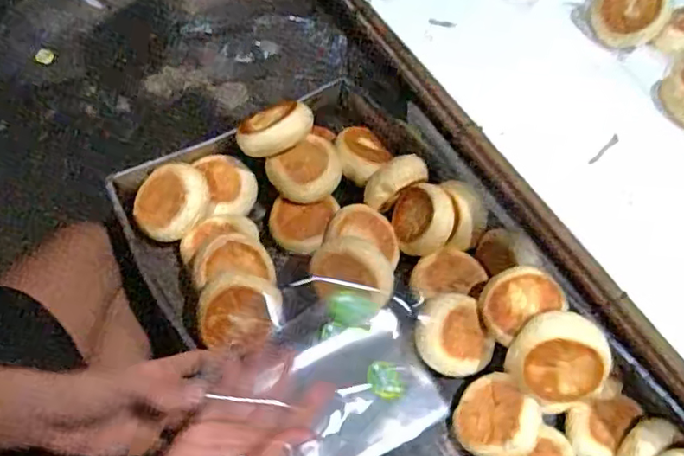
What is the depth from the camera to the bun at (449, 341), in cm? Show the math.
Edges: (454, 293), (454, 379)
Actual span across the line of sight ≈ 9.8 cm
Span in pixels = 379 - 293 = 86 px
Focal length ≈ 600 px
Distance from the camera = focal length × actual span / span in pixels = 600 × 9.8 / 86 = 68.4 cm
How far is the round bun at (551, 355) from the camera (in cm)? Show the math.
Edges: (525, 323), (597, 394)
Actual span across the line of sight ≈ 10.5 cm
Span in pixels = √((597 - 525)² + (394 - 323)²) = 101 px
Distance from the camera = focal length × actual span / span in pixels = 600 × 10.5 / 101 = 62.4 cm
